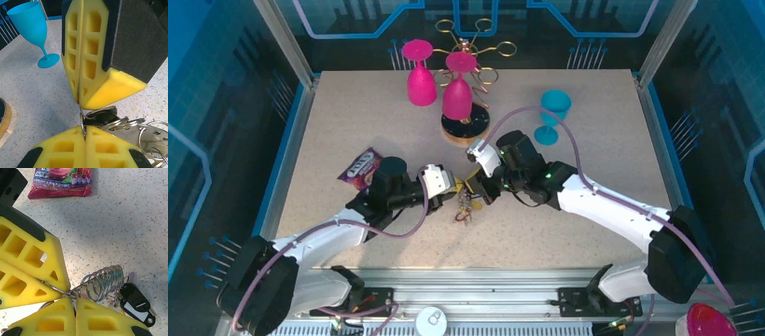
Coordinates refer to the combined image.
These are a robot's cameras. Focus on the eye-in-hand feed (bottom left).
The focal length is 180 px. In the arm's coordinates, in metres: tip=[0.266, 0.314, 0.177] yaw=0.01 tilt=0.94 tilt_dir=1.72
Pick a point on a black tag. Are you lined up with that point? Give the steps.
Black tag: at (136, 304)
Going straight down, the gripper lands at: (100, 320)
Error right in the picture ≈ 0.050 m
Error up in the picture ≈ 0.018 m
Picture right, in the arm's axes = (cos(yaw), sin(yaw)) = (cos(0.01), sin(0.01)) = (1.000, 0.010)
Picture up, in the arm's axes = (-sin(yaw), cos(yaw)) = (-0.010, 1.000)
Move = error right × picture right + error up × picture up = 0.050 × (1.000, 0.010) + 0.018 × (-0.010, 1.000) = (0.050, 0.018) m
New position = tip + move = (0.266, 0.314) + (0.050, 0.018) = (0.316, 0.332) m
Distance to move = √(0.050² + 0.018²) = 0.053 m
Lined up (within 0.02 m)? 0.053 ≥ 0.02, so no
